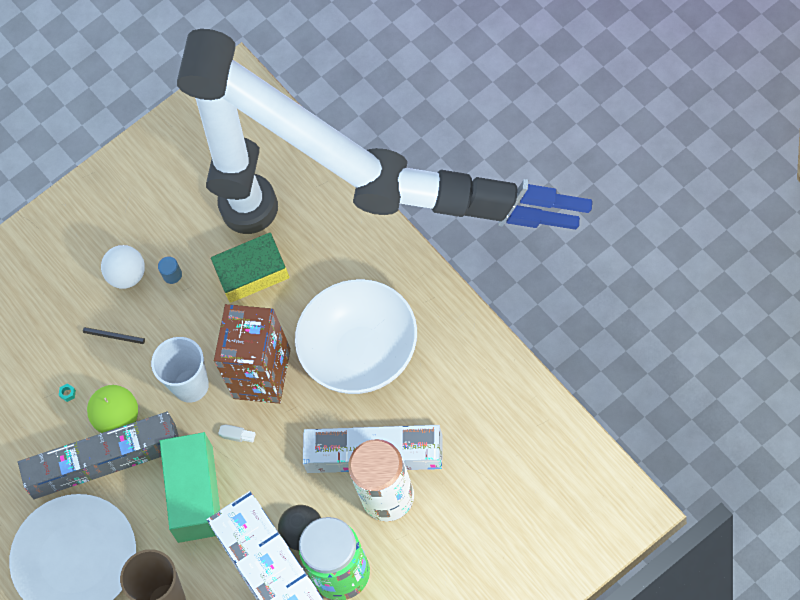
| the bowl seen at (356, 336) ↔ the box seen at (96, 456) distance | 0.4m |
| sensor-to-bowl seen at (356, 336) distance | 3.0m |
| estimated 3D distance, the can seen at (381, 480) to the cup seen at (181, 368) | 0.4m |
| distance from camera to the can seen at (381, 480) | 2.8m |
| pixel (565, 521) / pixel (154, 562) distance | 0.5m |
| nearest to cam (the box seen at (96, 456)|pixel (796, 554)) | the box seen at (96, 456) |
